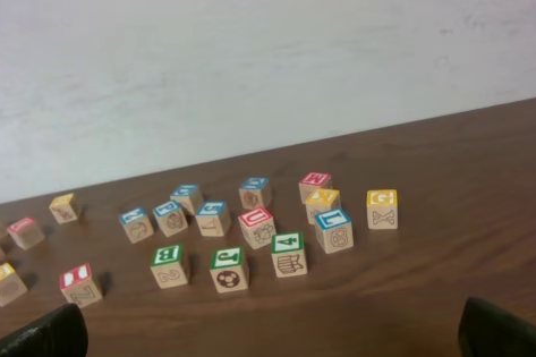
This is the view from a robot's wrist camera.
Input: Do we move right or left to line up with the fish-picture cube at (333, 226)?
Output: right
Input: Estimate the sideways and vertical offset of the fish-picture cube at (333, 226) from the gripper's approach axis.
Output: right: 64 mm, down: 98 mm
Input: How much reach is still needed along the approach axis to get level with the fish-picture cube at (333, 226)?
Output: 244 mm
